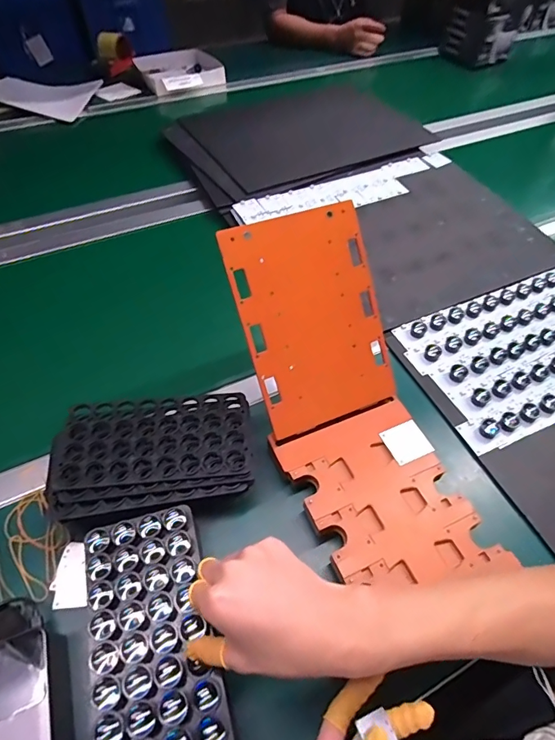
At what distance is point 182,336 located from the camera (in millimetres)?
778

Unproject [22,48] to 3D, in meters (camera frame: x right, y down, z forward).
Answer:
(-1.032, -1.304, 1.777)

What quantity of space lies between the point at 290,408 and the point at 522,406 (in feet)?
0.994

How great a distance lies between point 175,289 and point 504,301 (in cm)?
53.9

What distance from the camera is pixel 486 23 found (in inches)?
45.82

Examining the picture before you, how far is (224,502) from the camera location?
20.04 inches

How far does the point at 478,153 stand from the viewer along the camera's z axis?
1.588 m

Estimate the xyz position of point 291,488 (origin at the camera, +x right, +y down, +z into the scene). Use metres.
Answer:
(0.017, 0.142, 0.525)

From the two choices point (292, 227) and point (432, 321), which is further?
point (432, 321)

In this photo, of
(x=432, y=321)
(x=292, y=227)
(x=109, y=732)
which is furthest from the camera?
(x=432, y=321)

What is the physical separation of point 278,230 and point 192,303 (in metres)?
0.347

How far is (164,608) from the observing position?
37.3 centimetres

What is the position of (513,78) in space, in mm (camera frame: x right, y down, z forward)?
(684, -844, 1271)

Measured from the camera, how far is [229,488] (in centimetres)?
45.3

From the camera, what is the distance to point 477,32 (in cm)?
117.9

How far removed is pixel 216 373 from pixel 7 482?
0.376m

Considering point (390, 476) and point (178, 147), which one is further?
point (178, 147)

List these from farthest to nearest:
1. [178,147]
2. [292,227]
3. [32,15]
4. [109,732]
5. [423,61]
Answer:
[32,15]
[423,61]
[178,147]
[292,227]
[109,732]

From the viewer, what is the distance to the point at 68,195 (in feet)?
3.560

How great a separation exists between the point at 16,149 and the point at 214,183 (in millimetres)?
522

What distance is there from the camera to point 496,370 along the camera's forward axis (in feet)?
1.982

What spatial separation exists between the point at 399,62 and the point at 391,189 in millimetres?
897

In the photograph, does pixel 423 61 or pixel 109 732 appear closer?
pixel 109 732
